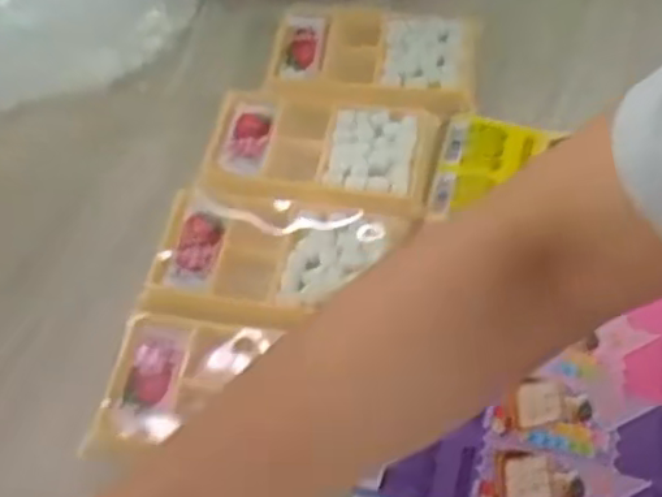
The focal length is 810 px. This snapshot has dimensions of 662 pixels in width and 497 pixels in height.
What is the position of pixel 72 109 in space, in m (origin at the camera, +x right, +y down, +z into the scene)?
(-0.163, -0.088, 0.513)

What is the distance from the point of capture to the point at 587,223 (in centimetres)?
28.4

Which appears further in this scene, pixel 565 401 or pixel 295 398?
pixel 565 401

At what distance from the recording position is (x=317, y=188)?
1.542 ft

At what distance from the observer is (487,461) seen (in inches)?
15.03

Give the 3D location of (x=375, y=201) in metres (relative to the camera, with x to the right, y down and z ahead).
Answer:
(0.026, -0.027, 0.469)

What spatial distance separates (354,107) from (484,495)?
0.250 m

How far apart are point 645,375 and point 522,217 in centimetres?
17.1

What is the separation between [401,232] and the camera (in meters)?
0.460

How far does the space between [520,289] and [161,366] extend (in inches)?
8.15

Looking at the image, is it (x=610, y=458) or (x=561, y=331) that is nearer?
(x=561, y=331)

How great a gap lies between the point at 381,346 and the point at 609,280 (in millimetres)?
85

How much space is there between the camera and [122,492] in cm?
29.0

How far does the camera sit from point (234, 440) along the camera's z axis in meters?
0.296

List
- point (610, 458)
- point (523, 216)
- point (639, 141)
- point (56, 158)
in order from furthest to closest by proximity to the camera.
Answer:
1. point (56, 158)
2. point (610, 458)
3. point (523, 216)
4. point (639, 141)

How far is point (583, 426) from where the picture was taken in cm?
39.1

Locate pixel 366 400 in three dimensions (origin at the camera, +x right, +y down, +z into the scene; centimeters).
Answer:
(1.3, 5.6, 29.8)

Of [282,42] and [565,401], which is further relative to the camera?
[282,42]

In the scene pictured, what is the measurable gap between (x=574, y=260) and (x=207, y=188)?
233 mm

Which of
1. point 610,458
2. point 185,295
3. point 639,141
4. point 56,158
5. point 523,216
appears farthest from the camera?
point 56,158

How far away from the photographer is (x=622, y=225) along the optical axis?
0.925 feet

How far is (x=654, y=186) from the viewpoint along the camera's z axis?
9.91 inches

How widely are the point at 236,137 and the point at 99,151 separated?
0.094 m
